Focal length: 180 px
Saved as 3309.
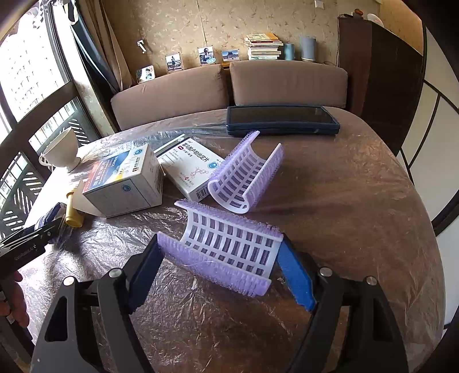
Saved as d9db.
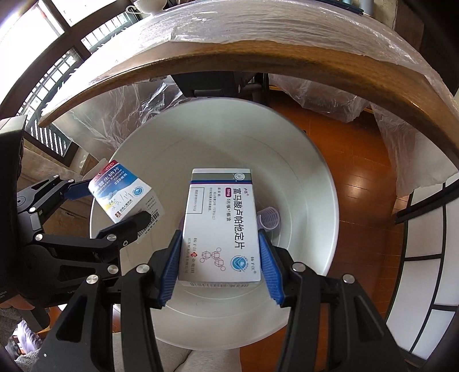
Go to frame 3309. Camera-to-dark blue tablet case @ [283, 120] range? about 20.2 centimeters
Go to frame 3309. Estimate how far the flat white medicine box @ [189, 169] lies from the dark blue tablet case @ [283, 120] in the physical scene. about 13.3 centimeters
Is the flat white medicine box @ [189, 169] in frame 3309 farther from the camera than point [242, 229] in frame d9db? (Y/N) Y
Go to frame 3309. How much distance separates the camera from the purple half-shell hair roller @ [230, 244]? about 10.1 centimeters
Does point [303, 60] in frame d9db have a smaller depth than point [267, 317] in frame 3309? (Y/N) Y
